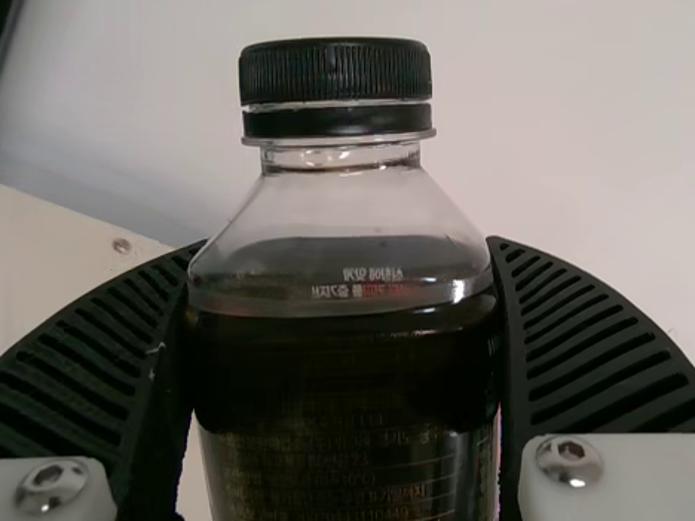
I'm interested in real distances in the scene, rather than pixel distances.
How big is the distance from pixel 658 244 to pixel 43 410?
2.087 ft

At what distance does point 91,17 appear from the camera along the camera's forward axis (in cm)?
44.3

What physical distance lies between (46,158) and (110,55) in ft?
0.408

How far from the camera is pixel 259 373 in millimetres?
94

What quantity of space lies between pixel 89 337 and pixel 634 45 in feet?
1.644

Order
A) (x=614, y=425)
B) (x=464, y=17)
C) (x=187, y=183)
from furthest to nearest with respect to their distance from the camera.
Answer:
(x=187, y=183) > (x=464, y=17) > (x=614, y=425)

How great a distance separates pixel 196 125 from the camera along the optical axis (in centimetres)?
51.5

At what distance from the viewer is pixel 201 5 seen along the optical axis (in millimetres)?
442

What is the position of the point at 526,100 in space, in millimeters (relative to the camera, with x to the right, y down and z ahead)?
(164, -147, 514)

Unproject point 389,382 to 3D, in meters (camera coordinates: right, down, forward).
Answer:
(0.007, 0.019, 0.092)

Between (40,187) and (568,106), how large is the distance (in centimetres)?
48.0

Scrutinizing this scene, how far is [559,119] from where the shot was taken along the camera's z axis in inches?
20.63

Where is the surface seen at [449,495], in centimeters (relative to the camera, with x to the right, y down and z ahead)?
(1.8, 4.0, 10.0)

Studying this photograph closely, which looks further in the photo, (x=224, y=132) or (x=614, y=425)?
(x=224, y=132)

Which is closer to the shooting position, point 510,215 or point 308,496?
point 308,496

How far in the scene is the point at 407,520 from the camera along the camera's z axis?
3.87 inches

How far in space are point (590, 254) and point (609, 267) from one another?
0.119 ft

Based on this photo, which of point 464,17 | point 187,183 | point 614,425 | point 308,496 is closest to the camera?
point 614,425

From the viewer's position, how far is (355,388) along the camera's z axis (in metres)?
0.092

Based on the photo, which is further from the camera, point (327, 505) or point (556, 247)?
point (556, 247)

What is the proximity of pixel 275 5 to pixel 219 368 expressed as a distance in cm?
41.1

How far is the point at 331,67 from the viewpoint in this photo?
96 mm

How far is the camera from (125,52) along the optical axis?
1.522 ft
